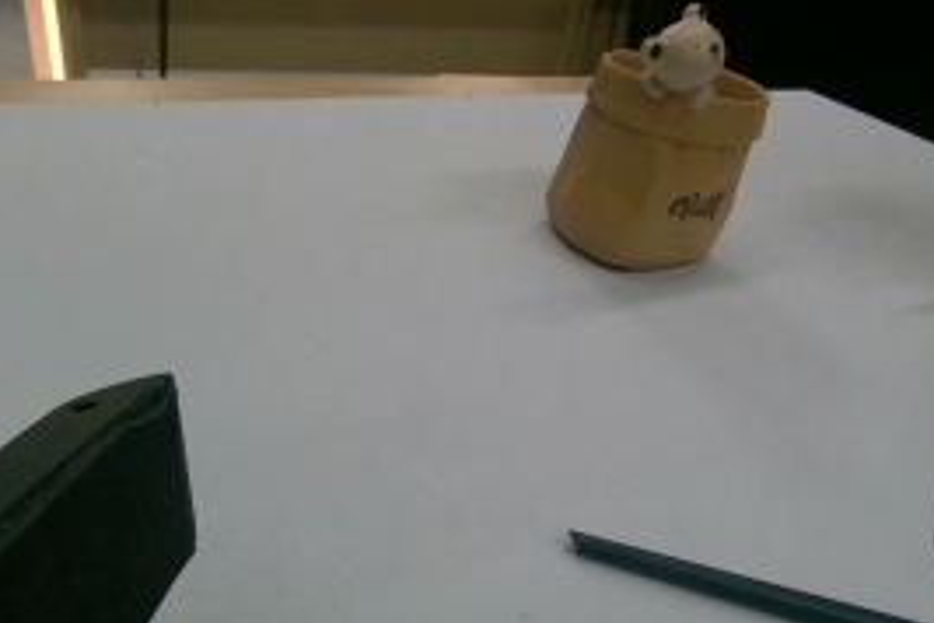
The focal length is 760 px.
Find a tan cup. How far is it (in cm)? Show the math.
Position in the image: (641, 187)
Edge pixels: (612, 267), (681, 95)
Span in pixels = √((681 - 612)² + (267 - 95)²) = 185 px
Physical span ≈ 7.4 cm
Distance from the camera = focal length · physical span / span in pixels = 760 · 7.4 / 185 = 30.4 cm
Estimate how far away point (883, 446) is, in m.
0.266
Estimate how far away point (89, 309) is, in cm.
24.3
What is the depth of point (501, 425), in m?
0.236
